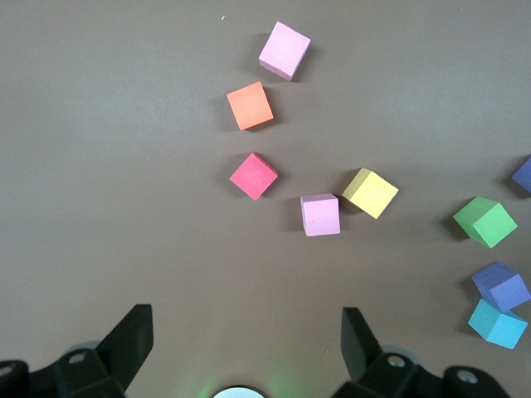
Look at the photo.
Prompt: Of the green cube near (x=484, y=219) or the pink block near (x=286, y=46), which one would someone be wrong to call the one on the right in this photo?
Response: the pink block

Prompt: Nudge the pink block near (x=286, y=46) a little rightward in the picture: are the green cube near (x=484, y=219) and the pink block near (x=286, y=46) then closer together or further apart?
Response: closer together

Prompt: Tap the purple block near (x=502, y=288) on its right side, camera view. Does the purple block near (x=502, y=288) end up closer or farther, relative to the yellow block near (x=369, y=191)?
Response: closer

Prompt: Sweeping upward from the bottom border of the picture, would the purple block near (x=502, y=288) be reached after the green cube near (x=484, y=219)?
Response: no

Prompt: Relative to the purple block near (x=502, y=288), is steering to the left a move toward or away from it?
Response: away from

